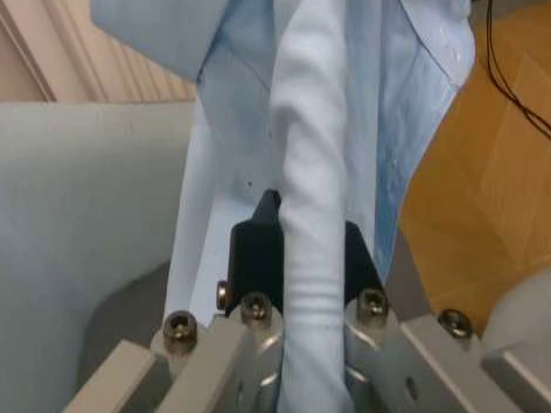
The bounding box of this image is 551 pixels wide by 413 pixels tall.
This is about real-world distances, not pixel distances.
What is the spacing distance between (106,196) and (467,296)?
2.851ft

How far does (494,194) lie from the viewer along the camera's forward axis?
3.649 feet

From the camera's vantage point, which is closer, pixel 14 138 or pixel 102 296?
pixel 14 138

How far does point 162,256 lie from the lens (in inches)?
28.32

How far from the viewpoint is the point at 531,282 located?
743 mm

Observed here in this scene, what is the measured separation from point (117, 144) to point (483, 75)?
1.269m

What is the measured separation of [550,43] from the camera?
4.477 feet

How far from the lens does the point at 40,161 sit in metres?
0.555

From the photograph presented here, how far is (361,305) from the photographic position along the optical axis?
0.100m

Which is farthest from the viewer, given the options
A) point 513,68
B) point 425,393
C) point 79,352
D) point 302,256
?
point 513,68

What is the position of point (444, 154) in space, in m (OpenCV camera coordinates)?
(0.524, -0.121, 1.216)

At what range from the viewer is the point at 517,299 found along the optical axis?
2.395 ft

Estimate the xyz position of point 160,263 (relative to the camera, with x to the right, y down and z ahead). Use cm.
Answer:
(-22.8, 8.4, 72.9)

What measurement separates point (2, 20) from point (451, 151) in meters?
1.308

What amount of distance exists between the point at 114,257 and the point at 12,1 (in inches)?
24.87

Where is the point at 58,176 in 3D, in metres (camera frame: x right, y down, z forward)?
(-0.342, -0.035, 0.570)

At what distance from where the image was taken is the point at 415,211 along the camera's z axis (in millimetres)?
1133

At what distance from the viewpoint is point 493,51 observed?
55.17 inches

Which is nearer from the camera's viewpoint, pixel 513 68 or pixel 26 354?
pixel 26 354

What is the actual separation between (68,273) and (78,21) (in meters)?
0.596

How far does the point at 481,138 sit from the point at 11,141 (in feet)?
4.084

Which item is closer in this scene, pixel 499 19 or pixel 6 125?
pixel 6 125

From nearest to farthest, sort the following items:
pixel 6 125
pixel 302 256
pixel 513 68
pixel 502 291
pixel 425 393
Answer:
pixel 425 393
pixel 302 256
pixel 6 125
pixel 502 291
pixel 513 68
